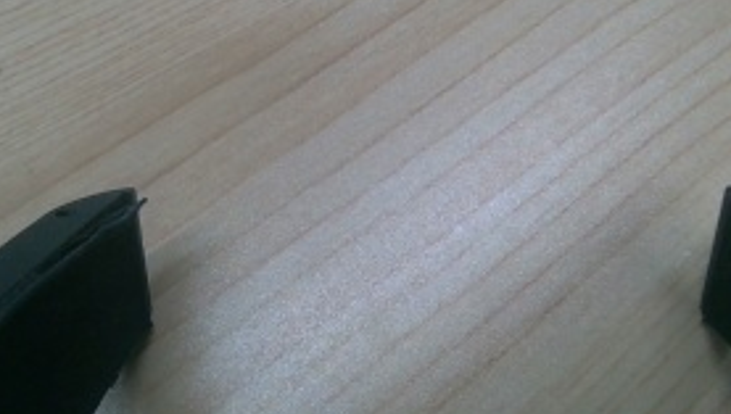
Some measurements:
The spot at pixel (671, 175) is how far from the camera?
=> 0.108 m.
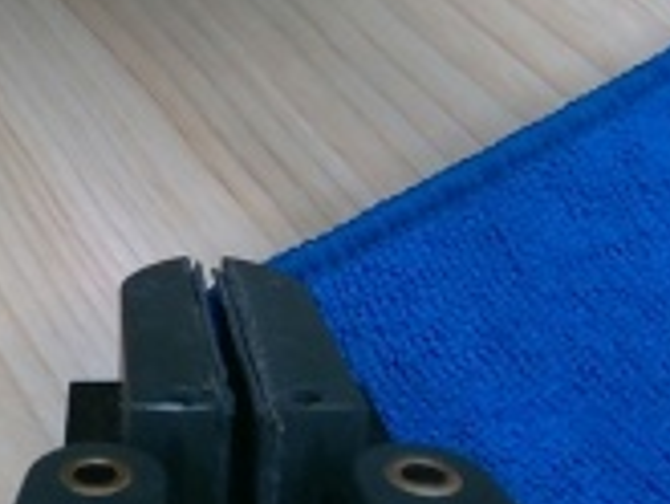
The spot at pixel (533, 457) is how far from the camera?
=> 0.138 m.
